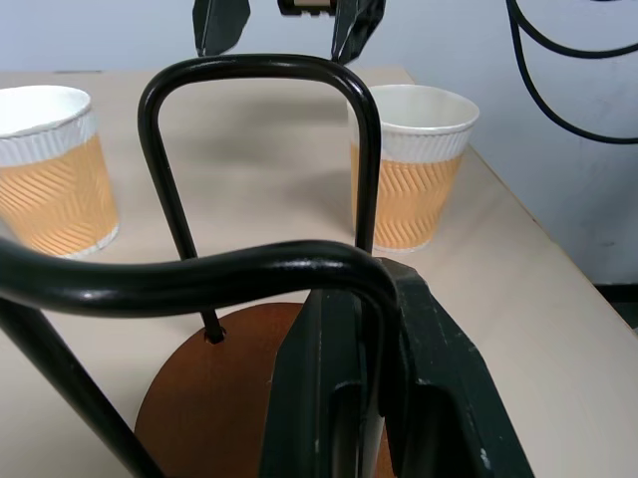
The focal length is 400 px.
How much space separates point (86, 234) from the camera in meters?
0.241

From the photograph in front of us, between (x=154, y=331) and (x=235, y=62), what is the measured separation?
0.151 meters

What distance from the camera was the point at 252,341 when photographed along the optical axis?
0.592ft

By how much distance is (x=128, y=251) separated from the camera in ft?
0.822

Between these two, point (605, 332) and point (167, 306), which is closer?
point (167, 306)

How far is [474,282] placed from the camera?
0.228 m

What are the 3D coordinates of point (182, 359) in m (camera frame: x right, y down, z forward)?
(-0.061, 0.053, 0.173)

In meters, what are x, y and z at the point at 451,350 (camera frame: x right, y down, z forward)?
(0.021, 0.018, 0.064)

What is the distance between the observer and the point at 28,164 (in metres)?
0.199

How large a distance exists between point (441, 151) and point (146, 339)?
177 mm

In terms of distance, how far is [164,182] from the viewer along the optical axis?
12.0 centimetres

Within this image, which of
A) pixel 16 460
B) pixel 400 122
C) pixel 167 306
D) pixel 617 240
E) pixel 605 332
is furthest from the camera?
pixel 617 240

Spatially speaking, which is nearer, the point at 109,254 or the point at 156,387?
the point at 156,387

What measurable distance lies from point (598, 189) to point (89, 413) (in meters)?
1.095

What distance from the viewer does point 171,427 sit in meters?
0.150

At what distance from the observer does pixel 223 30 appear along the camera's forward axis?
0.155 meters

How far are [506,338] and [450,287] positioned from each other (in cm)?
4.2

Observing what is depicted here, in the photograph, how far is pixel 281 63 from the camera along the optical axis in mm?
93

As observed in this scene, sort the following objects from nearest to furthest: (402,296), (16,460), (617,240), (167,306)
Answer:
(167,306), (402,296), (16,460), (617,240)

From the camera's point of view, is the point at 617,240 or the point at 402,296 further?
the point at 617,240

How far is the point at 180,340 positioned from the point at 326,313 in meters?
0.145

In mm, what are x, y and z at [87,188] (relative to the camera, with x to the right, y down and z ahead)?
(-137, -31, 229)
